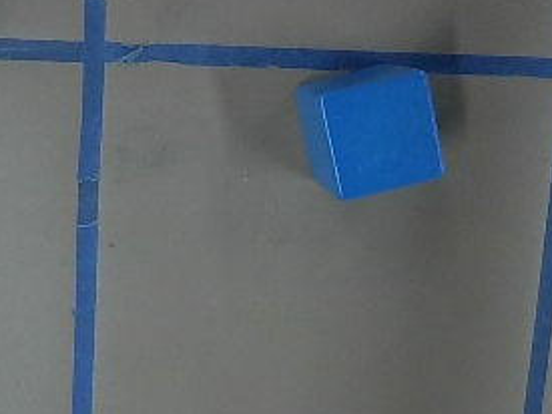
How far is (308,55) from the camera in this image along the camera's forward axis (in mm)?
456

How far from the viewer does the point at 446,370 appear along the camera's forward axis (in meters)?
0.51

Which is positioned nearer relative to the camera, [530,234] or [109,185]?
[109,185]

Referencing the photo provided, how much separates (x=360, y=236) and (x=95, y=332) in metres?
0.14

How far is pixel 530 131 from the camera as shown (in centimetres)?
48.7

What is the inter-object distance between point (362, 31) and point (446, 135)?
0.07 meters

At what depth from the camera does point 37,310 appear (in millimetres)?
455

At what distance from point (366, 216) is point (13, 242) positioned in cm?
17.6

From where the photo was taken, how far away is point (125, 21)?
435mm

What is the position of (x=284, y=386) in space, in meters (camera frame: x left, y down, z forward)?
(-0.004, 0.092, 0.490)

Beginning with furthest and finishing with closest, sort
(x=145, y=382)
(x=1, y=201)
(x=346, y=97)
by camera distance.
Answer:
1. (x=145, y=382)
2. (x=1, y=201)
3. (x=346, y=97)

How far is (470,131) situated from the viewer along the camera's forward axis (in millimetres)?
480

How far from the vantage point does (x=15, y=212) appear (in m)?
0.44

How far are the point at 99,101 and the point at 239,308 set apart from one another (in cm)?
12.6

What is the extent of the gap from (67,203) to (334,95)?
14.0cm

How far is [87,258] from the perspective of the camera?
0.46 m

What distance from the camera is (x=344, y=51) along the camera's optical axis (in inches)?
18.07

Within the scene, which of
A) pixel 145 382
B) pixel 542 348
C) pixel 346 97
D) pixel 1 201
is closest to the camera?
pixel 346 97

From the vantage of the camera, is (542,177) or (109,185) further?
(542,177)

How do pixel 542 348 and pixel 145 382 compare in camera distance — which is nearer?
pixel 145 382

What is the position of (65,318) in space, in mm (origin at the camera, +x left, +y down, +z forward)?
(105, 56, 459)

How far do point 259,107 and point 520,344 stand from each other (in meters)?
0.19

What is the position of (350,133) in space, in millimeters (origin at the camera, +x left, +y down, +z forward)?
(-32, -32, 416)
